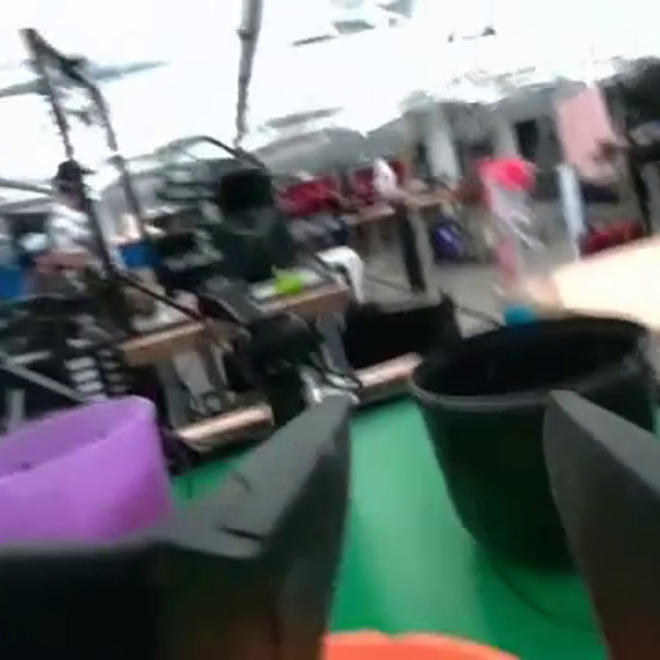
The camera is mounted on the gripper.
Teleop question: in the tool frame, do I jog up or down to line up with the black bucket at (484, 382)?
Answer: Down
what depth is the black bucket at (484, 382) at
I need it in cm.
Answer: 50.5 cm
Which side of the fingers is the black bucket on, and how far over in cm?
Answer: Right 7.1 cm
